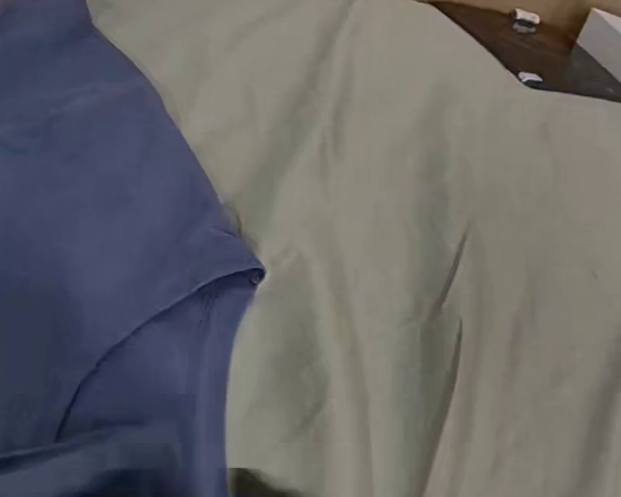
**How far is point (169, 465) to point (299, 240)? (Unit: mm) Return JSON.**
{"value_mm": 122}

**Let me know the depth of point (41, 161). (Unit: mm) Return JSON.**
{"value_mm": 205}

**Does point (199, 340) lie beyond 400 mm of the camera? Return JSON.**
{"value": false}

**what's the real distance point (67, 16) to point (41, 161)
(Unit: mm) Return JSON.**
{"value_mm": 176}

**Please report the distance between the lens and point (493, 407). (Unit: mm) Return JSON.**
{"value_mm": 194}

**Along the viewing direction, how far away is point (253, 327)? (Unit: mm) Return JSON.**
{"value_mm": 188}

**How far is point (199, 340) located from point (493, 407)? (Unit: mm) Return JSON.**
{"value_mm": 142}

**From where this photo was taken, how far away is point (299, 240)? (Unit: mm) Return JSON.**
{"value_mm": 218}

